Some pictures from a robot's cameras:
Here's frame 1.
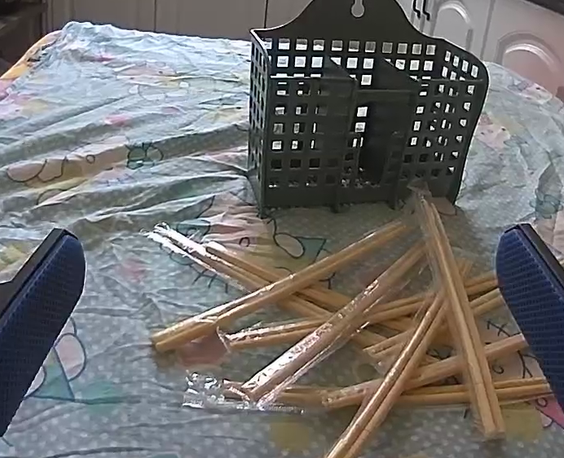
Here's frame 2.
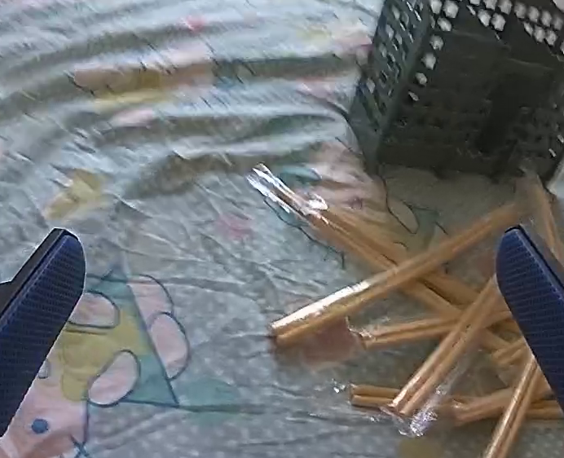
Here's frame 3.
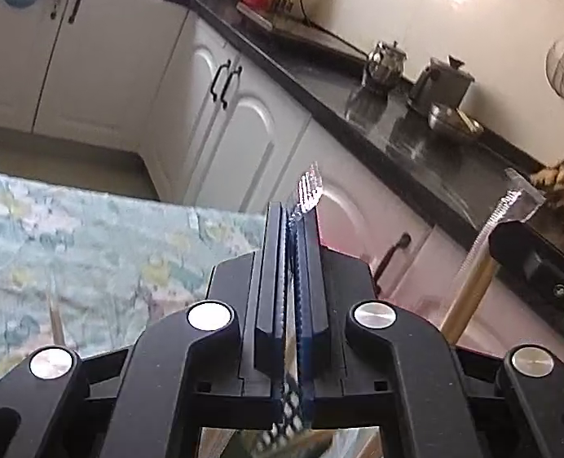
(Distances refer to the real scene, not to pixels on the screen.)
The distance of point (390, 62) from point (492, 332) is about 85.9 cm.
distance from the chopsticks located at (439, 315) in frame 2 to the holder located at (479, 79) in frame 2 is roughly 14.8 cm
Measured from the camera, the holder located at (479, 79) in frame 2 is 28.7 cm away.
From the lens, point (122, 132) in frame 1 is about 45.2 cm away.
